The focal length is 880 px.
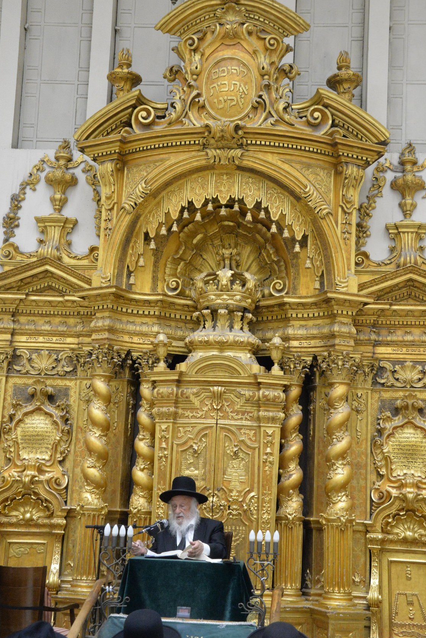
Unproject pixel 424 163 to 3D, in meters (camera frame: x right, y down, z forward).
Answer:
(2.84, -2.09, 11.79)

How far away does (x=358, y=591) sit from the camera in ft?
34.3

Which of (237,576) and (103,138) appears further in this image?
(103,138)

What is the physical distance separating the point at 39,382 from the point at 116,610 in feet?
15.0

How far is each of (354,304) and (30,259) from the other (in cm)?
439

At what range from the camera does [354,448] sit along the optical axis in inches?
427

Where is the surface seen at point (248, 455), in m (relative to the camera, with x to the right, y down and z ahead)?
(0.42, 1.63, 10.43)

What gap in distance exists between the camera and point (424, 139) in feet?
39.7

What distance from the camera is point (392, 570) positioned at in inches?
413

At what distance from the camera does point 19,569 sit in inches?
330

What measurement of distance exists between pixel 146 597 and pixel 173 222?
550 cm

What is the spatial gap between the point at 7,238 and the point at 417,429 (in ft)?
19.7

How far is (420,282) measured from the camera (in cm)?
1090

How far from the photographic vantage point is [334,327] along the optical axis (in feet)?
35.2

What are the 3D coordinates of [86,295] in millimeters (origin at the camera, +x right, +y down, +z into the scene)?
(-1586, -293, 11025)

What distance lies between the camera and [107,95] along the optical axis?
12.5 metres

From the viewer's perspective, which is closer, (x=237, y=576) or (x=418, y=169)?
(x=237, y=576)

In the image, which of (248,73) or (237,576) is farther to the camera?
(248,73)

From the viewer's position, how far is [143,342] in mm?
11190

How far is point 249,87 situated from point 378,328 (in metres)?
3.46

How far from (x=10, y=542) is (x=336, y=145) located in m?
6.43
